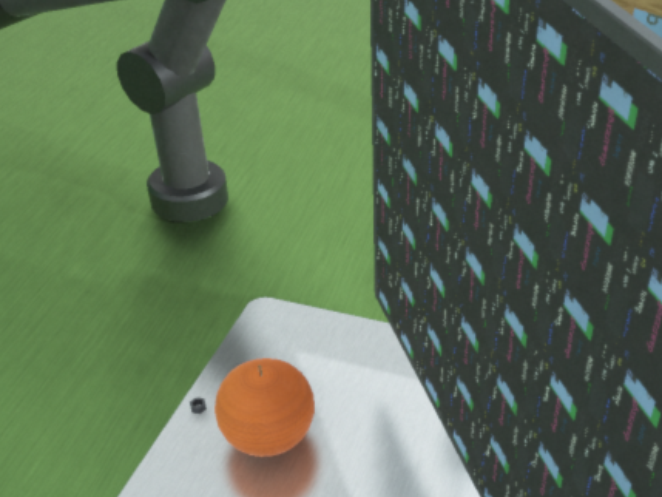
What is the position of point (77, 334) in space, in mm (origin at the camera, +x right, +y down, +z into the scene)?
(-239, 82, 868)

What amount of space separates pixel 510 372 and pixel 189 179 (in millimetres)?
573

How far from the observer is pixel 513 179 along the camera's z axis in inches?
17.32

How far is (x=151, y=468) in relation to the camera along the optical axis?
73.1 cm

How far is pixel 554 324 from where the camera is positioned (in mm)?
426

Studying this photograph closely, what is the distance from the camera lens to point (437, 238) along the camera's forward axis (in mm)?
576

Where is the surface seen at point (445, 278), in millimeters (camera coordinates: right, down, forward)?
(76, 20, 577)

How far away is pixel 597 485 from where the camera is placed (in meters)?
0.414

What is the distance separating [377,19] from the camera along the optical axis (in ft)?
1.985

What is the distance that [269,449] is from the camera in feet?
2.301

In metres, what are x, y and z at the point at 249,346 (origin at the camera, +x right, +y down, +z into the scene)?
(-0.076, 0.093, 0.839)

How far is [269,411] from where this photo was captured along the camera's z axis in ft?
2.259

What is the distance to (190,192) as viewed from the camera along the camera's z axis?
0.989 m
